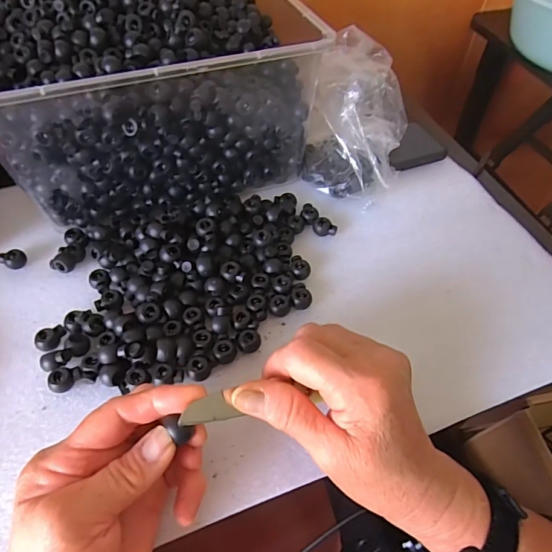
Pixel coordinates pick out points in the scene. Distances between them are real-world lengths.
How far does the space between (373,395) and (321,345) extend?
0.137 ft

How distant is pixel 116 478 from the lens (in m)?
0.212

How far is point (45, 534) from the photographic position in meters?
0.189

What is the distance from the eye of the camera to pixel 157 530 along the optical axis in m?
0.240

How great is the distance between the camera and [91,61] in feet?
1.166

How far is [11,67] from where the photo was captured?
0.354 m

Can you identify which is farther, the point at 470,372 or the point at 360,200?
the point at 360,200

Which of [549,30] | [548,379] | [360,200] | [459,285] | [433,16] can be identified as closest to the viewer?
[548,379]

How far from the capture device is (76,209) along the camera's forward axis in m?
0.384

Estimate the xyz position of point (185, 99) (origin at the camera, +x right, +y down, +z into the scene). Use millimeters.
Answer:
(-75, -145, 351)

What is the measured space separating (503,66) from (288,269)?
0.610 meters

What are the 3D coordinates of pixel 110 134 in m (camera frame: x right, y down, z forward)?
(-0.133, -0.113, 0.341)

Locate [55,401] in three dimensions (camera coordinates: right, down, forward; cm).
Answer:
(-15.7, 9.0, 30.2)

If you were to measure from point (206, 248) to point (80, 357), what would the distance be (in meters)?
0.131

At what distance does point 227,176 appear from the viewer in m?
0.415

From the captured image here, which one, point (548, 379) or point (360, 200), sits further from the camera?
point (360, 200)

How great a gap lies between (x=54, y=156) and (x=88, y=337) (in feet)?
0.488

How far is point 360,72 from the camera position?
1.280ft

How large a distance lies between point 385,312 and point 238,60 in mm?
228

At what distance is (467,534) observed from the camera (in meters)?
0.233

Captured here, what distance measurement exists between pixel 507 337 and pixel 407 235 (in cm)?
12.4

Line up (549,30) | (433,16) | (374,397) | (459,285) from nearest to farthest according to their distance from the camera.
(374,397) < (459,285) < (549,30) < (433,16)

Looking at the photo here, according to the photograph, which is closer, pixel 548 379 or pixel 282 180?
pixel 548 379
